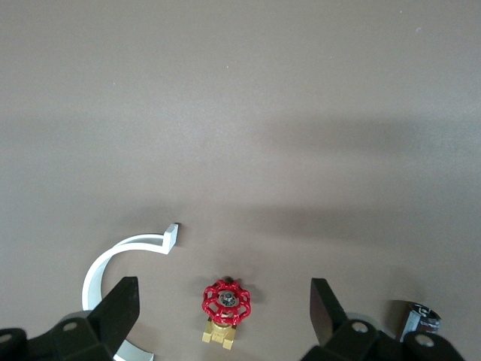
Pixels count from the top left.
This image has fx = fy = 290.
the white curved clip near (91, 287) offset left or right: left 17 centimeters
camera depth of the white curved clip near (91, 287): 34 centimeters
